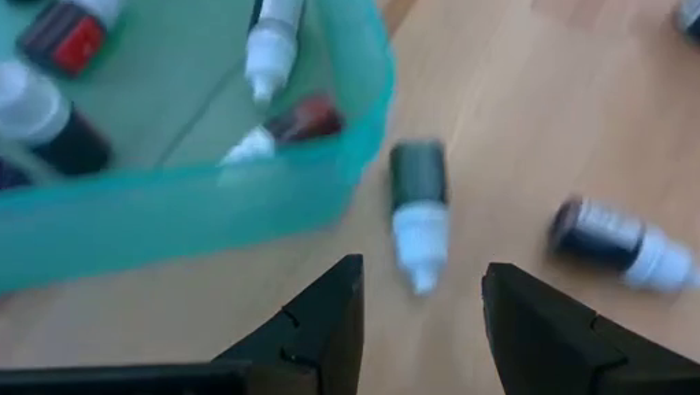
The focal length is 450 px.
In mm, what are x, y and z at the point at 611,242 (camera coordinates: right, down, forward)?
(80, 14, 129)

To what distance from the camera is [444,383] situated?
0.430 feet

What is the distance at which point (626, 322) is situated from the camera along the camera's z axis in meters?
0.136

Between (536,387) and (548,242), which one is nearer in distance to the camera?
(536,387)

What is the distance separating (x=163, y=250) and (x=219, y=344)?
0.110 ft

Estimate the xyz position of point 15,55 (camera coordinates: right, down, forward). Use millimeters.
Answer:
(-125, -53, 177)

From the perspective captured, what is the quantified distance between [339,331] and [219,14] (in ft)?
0.520

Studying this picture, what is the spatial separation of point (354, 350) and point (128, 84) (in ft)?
0.458

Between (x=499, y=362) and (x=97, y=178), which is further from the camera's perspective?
(x=97, y=178)

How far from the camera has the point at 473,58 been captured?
0.177 m

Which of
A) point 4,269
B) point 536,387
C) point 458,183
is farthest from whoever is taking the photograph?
point 458,183

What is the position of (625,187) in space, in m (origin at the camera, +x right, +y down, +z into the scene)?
(0.101, -0.004, 0.154)

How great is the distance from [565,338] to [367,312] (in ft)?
0.264

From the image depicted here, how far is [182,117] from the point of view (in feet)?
0.547

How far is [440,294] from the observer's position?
14.1 centimetres

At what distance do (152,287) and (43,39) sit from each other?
0.094 meters

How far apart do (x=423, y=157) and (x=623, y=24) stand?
0.122m

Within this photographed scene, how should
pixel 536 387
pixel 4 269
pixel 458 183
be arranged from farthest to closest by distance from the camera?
pixel 458 183, pixel 4 269, pixel 536 387

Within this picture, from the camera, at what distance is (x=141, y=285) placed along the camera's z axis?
144mm

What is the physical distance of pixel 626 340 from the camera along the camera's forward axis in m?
0.063

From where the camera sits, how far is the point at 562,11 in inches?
7.32

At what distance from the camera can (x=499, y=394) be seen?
0.425 feet

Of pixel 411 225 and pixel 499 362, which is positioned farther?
pixel 411 225
